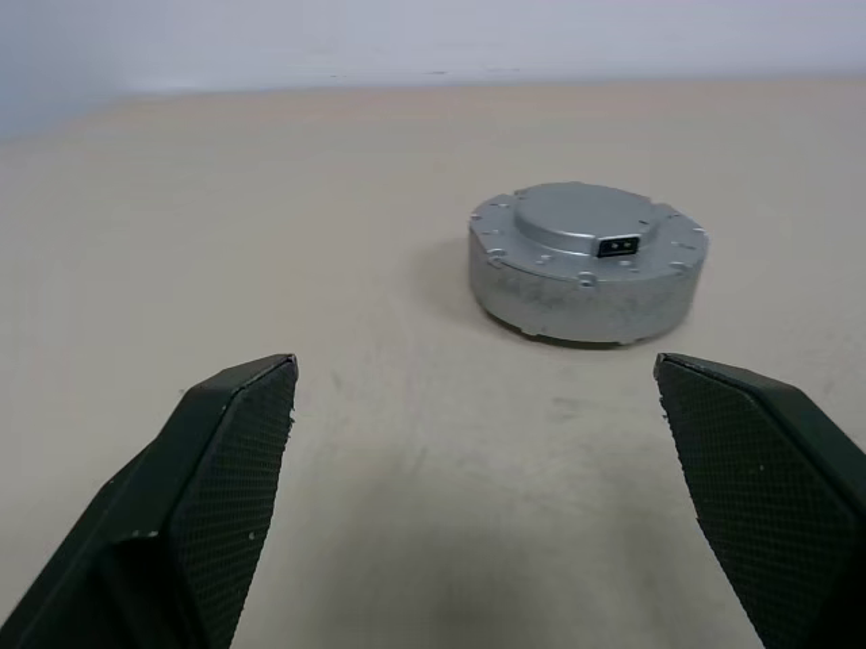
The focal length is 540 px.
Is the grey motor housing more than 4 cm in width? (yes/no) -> Yes
